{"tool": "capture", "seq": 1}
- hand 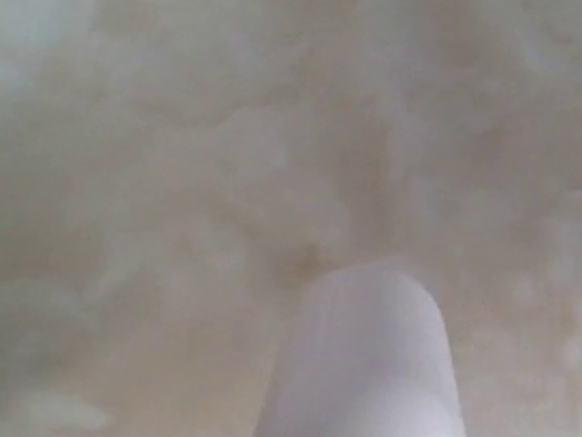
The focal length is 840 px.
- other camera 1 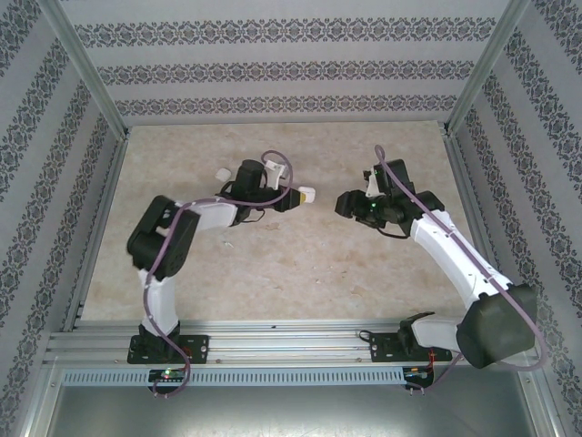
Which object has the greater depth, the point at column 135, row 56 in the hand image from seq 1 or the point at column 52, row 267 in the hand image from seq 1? The point at column 135, row 56 in the hand image from seq 1
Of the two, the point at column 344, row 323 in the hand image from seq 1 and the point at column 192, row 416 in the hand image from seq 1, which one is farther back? The point at column 192, row 416 in the hand image from seq 1
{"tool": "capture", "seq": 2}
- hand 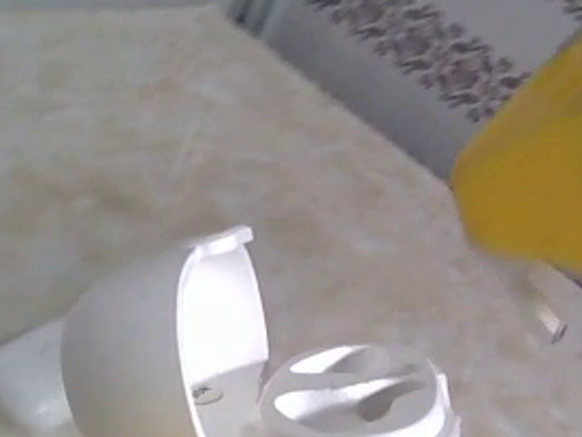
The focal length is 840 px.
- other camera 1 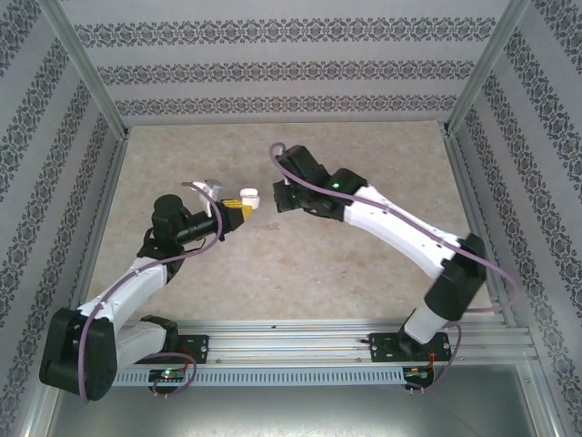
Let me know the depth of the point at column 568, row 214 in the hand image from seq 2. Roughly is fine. 13 centimetres
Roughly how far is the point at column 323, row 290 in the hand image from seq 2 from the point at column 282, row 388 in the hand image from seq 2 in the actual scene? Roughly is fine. 46 centimetres
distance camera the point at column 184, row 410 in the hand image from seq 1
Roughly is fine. 20 centimetres
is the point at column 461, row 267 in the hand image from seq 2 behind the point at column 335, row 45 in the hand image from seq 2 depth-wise No
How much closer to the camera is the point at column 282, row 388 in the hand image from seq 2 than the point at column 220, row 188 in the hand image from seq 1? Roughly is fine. 15 centimetres
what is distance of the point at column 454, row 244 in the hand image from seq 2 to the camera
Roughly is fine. 68 centimetres
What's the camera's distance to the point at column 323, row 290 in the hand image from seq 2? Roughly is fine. 54 centimetres
